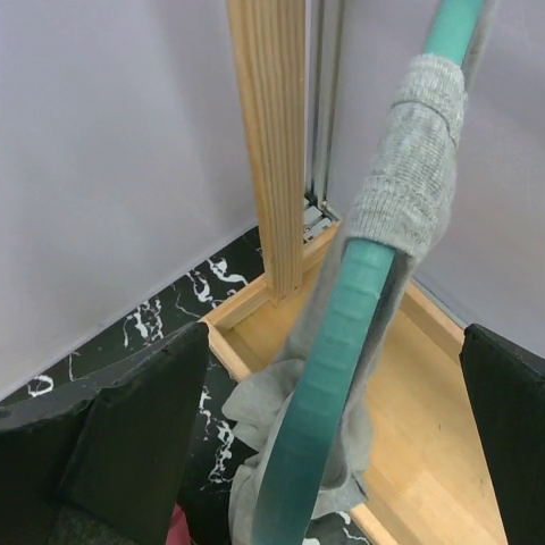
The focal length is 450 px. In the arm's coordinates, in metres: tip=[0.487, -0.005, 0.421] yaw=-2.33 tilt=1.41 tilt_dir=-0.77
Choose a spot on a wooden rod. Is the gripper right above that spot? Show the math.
Wooden rod: pixel (267, 27)
Where the gripper would land: (330, 335)
Gap right in the picture ~ -0.037 m
Gap up in the picture ~ 0.193 m
Picture right, in the arm's axes = (cos(yaw), sin(yaw)) = (cos(-2.33), sin(-2.33)) = (-0.688, -0.725)
Picture up, in the arm's axes = (-sin(yaw), cos(yaw)) = (0.725, -0.688)
Move = gap right * picture right + gap up * picture up = -0.037 * (-0.688, -0.725) + 0.193 * (0.725, -0.688) = (0.165, -0.106) m
New position = tip + move = (0.487, -0.005) + (0.165, -0.106) = (0.652, -0.111) m
Length of the move = sqrt(0.165**2 + (-0.106)**2) = 0.196 m
Lined up (within 0.02 m)? 0.196 >= 0.02, so no
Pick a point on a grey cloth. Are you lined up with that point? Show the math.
Grey cloth: pixel (401, 209)
Where the gripper would land: (330, 335)
Gap right in the picture ~ 0.017 m
Gap up in the picture ~ 0.014 m
Picture right, in the arm's axes = (cos(yaw), sin(yaw)) = (cos(-2.33), sin(-2.33)) = (-0.688, -0.725)
Picture up, in the arm's axes = (-sin(yaw), cos(yaw)) = (0.725, -0.688)
Move = gap right * picture right + gap up * picture up = 0.017 * (-0.688, -0.725) + 0.014 * (0.725, -0.688) = (-0.002, -0.022) m
New position = tip + move = (0.487, -0.005) + (-0.002, -0.022) = (0.485, -0.027) m
Length of the move = sqrt((-0.002)**2 + (-0.022)**2) = 0.022 m
Lined up (within 0.02 m)? 0.022 >= 0.02, so no
